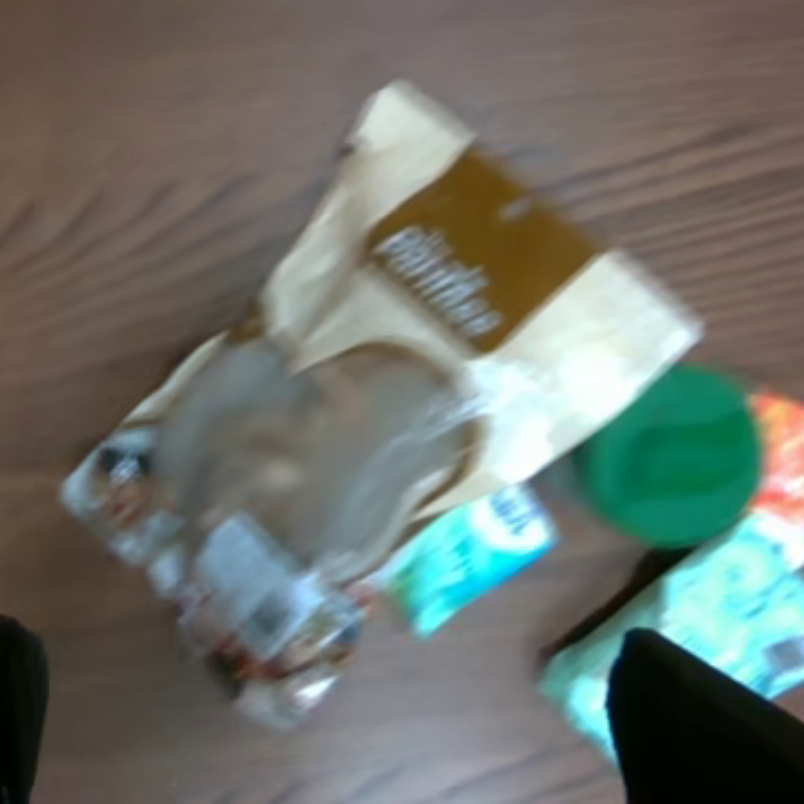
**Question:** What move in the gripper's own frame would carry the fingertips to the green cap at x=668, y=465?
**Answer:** 12.3 centimeters right / 6.0 centimeters down / 14.9 centimeters forward

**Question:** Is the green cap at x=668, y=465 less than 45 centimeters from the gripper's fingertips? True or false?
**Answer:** True

